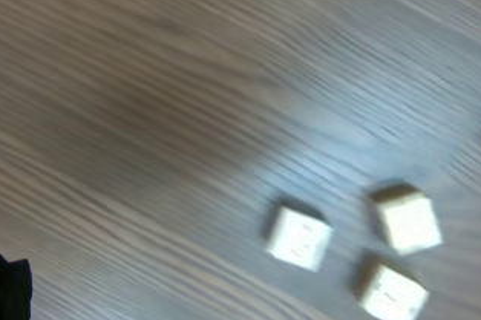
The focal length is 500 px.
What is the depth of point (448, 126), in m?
0.336
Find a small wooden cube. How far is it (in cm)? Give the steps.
Location: (301, 235)
Opposite edges: (271, 228), (325, 248)
Apparent span = sqrt((325 - 271)^2 + (248 - 228)^2) = 58 px
Real span ≈ 3.6 cm
Depth = focal length * real span / apparent span = 500 * 3.6 / 58 = 31.0 cm
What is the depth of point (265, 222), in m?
0.335
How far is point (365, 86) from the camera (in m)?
0.334
